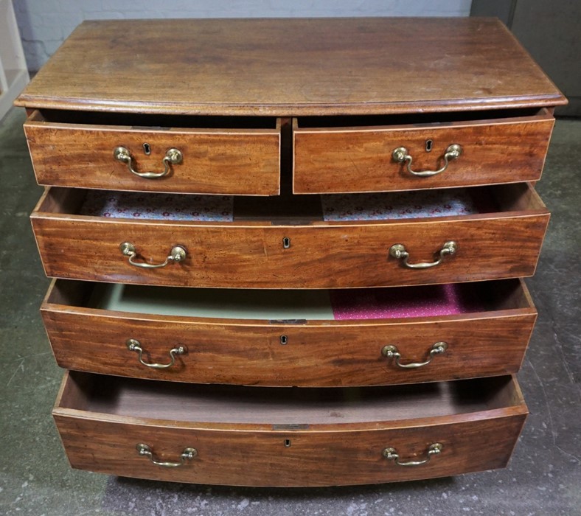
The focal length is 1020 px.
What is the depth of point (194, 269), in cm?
197.6
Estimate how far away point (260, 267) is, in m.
1.973
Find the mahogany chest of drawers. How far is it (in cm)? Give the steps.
Pixel: (289, 243)
Opposite edges: (42, 258), (543, 232)
Span in the image = sqrt((543 - 42)^2 + (258 - 232)^2) = 502 px
Real span: about 100.0 cm
Distance from the camera = focal length * real span / span in the image = 1020 * 100.0 / 502 = 203.2 cm
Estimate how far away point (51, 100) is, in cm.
188.9
